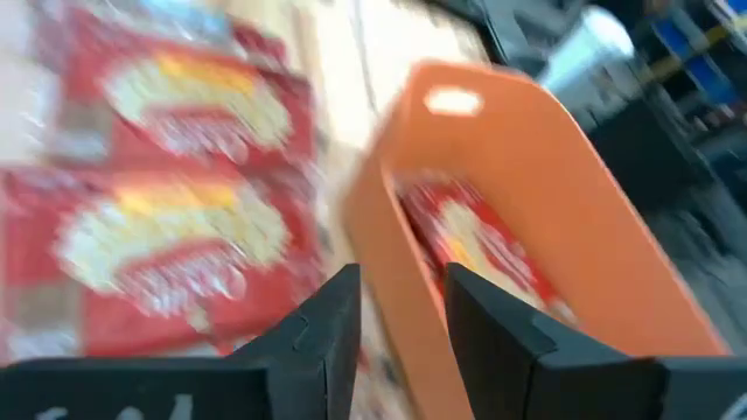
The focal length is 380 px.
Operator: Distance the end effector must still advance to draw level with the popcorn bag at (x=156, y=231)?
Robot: 108 millimetres
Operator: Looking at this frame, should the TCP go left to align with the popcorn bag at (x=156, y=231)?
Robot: Yes
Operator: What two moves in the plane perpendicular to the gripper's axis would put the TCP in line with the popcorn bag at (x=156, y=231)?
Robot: 138 millimetres left, 33 millimetres down
